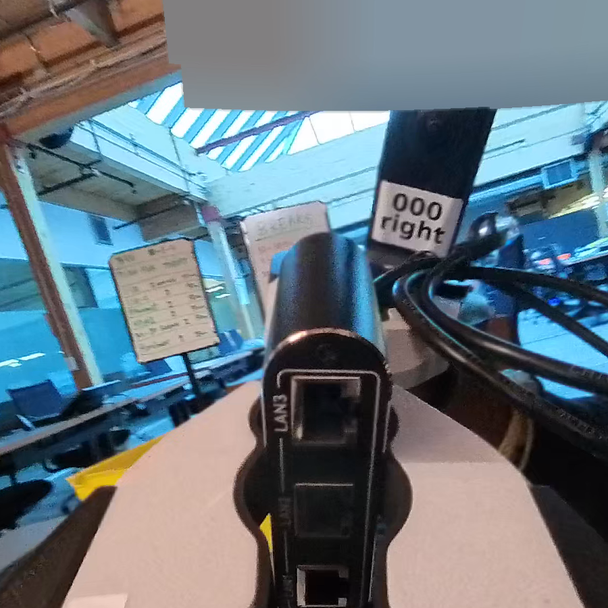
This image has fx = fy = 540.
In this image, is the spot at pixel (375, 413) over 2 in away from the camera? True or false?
True.
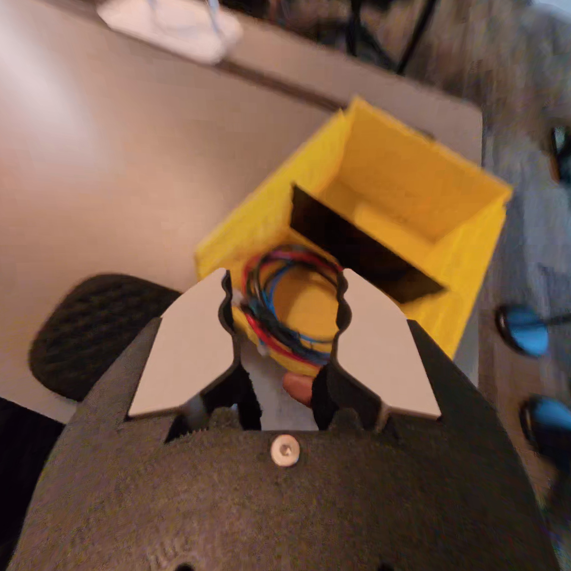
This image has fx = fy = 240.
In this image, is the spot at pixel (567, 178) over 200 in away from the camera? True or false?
False.
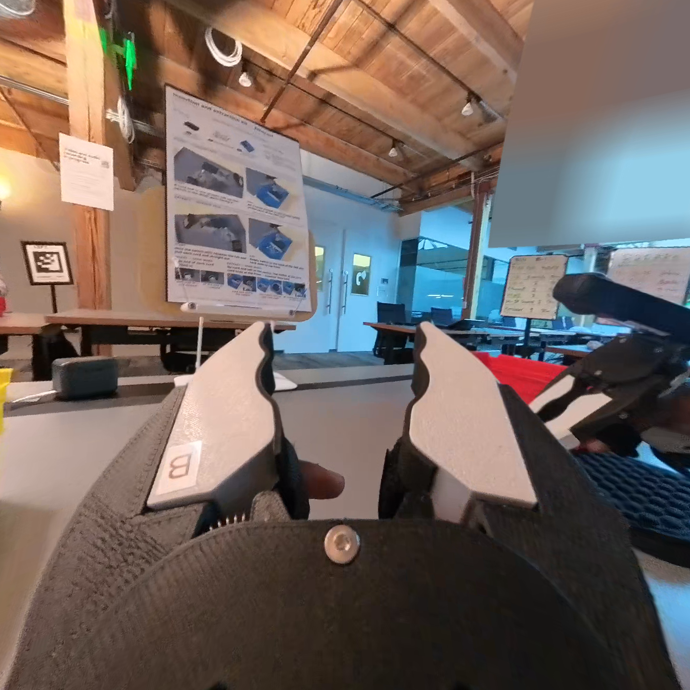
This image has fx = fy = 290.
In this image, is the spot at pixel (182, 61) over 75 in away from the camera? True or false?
True.
